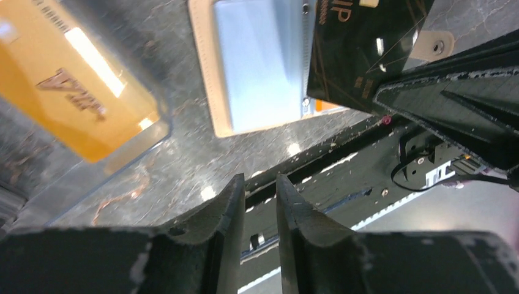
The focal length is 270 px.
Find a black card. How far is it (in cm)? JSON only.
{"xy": [357, 56], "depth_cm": 15.1}
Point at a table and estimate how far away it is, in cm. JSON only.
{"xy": [183, 165], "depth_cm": 22.7}
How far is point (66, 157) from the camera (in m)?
0.193
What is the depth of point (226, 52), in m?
0.186
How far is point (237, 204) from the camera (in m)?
0.101
